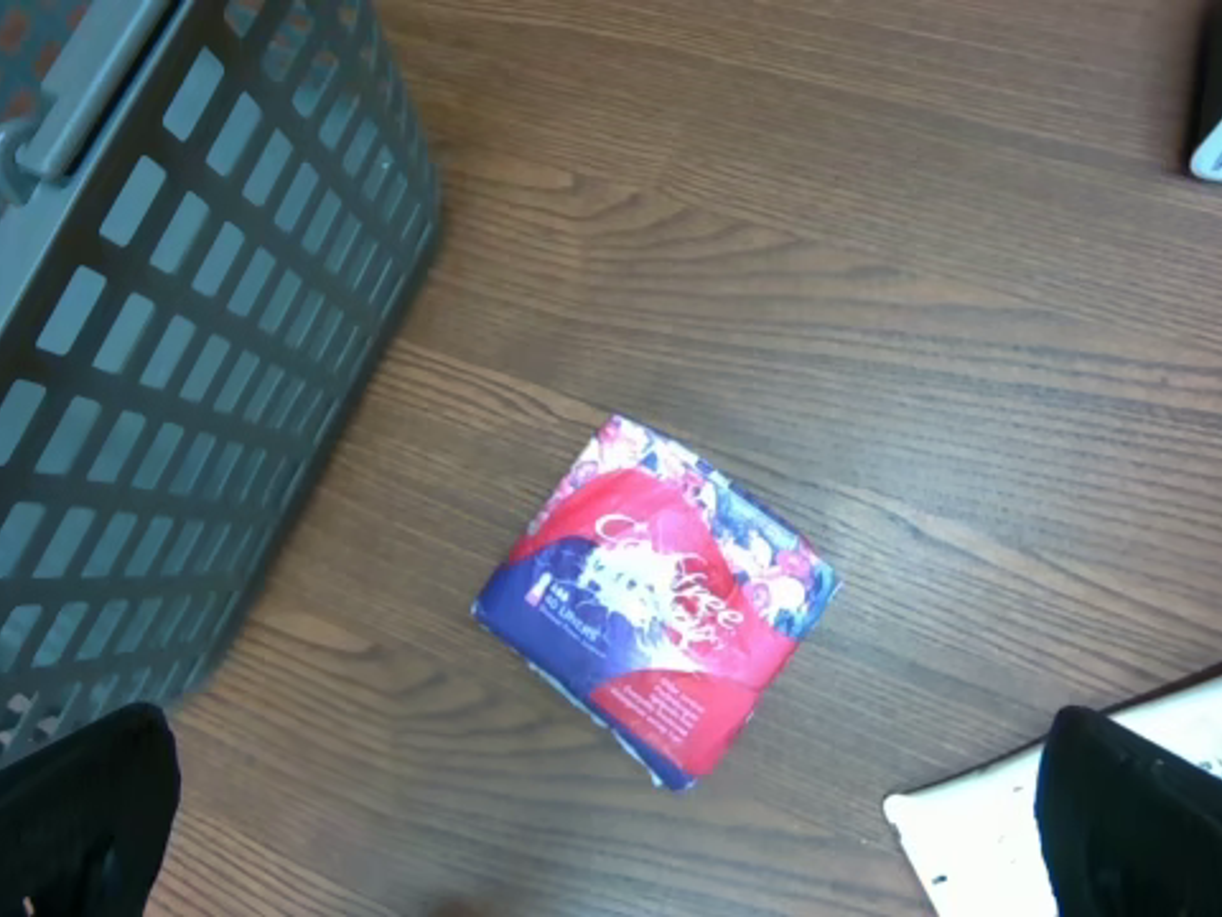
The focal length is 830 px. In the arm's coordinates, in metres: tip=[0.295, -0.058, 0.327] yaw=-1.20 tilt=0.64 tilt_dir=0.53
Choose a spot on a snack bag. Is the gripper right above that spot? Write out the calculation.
Snack bag: at (655, 597)
Where the gripper would land: (661, 643)
Offset right in the picture ≈ -0.003 m
Offset up in the picture ≈ 0.020 m
Picture right, in the arm's axes = (cos(yaw), sin(yaw)) = (cos(-1.20), sin(-1.20)) = (0.362, -0.932)
Picture up, in the arm's axes = (-sin(yaw), cos(yaw)) = (0.932, 0.362)
Move = offset right × picture right + offset up × picture up = -0.003 × (0.362, -0.932) + 0.020 × (0.932, 0.362) = (0.018, 0.010) m
New position = tip + move = (0.295, -0.058) + (0.018, 0.010) = (0.313, -0.048) m
Distance to move = √(0.018² + 0.010²) = 0.021 m
Lined up (within 0.02 m)? 0.021 ≥ 0.02, so no
